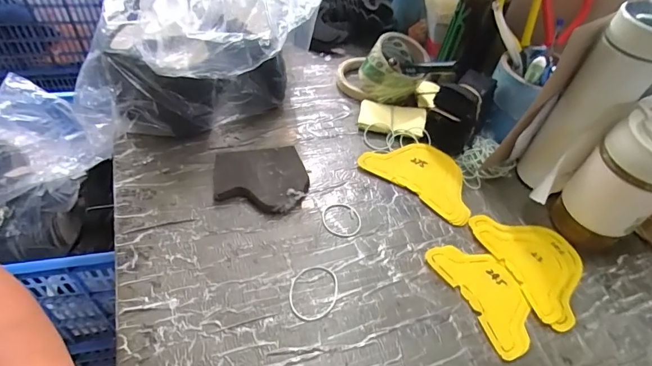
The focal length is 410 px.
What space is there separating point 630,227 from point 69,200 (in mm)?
881

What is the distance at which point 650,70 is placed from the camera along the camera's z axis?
393 mm

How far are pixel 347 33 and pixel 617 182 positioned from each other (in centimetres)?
45.1

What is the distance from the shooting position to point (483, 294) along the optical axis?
0.423 m

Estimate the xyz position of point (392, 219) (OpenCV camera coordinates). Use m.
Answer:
(0.078, 0.043, 0.480)

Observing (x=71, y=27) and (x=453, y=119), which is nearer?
(x=453, y=119)

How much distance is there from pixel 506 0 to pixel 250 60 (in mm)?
372

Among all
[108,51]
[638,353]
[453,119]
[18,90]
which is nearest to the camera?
[638,353]

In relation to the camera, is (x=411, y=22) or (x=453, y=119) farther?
(x=411, y=22)

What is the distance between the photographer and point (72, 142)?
71.8 centimetres

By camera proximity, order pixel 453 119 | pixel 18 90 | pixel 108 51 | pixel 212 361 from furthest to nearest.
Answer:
pixel 18 90
pixel 453 119
pixel 108 51
pixel 212 361

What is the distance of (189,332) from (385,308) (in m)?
0.188

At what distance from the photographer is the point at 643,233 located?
19.51 inches

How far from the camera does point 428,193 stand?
1.651ft

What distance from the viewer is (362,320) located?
0.396 m

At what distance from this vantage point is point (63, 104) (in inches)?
26.14

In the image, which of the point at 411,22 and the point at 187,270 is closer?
the point at 187,270

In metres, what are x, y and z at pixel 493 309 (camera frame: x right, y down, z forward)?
(0.170, 0.128, 0.414)

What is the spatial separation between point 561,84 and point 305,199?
1.016ft

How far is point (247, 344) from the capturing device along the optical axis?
1.208 feet

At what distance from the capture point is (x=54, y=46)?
1.246 m

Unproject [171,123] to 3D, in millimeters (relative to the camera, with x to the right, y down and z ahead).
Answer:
(-193, -75, 508)

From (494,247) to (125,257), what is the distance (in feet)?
1.299
